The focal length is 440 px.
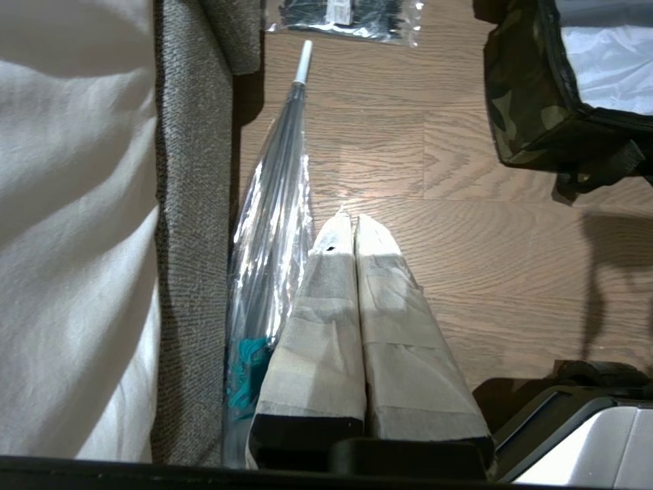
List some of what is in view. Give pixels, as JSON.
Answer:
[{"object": "clear folded umbrella", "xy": [273, 197]}]

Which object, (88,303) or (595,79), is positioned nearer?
(88,303)

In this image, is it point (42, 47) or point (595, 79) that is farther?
point (595, 79)

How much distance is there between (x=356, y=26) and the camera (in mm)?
661

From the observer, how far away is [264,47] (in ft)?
2.143

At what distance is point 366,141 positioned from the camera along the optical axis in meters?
0.650

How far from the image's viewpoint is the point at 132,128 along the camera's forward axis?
0.840 ft

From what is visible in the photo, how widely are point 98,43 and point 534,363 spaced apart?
0.636m

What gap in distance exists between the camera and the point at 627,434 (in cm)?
42.7

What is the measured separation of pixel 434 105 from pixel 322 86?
0.167 meters

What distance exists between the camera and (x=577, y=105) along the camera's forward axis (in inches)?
19.46

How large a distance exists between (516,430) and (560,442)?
126 mm

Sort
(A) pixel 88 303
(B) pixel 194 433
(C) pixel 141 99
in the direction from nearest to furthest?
(A) pixel 88 303, (C) pixel 141 99, (B) pixel 194 433

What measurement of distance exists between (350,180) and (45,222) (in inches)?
19.49

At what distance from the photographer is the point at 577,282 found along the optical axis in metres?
0.634

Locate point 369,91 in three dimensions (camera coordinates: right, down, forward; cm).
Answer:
(6.1, -22.8, 65.6)

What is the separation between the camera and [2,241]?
0.156m

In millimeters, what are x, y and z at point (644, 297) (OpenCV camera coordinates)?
(449, 74, 633)
